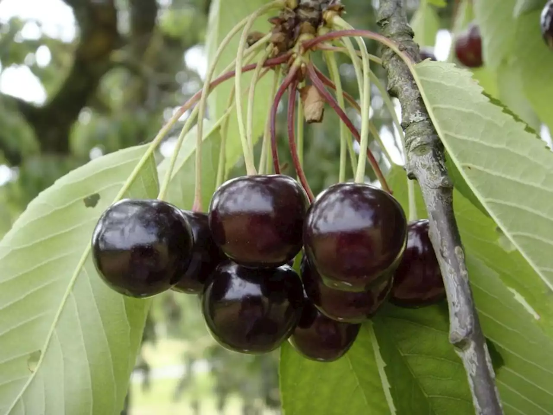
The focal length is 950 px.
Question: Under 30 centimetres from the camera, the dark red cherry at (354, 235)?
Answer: yep

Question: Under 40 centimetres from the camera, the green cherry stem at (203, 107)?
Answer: yep

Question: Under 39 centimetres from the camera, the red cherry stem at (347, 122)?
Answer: yep

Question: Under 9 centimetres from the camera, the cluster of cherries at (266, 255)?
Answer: nope

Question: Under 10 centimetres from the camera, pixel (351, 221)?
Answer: nope

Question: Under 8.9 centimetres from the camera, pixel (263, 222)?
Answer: nope

